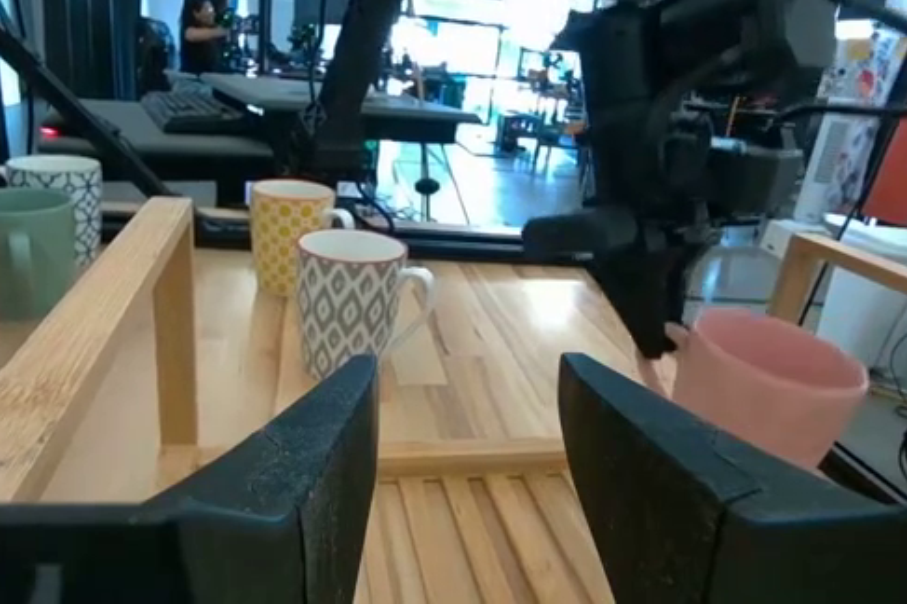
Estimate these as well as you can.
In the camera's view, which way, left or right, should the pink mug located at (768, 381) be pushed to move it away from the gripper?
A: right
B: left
A: right
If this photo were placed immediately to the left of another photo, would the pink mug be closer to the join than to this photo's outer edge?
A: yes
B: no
A: yes
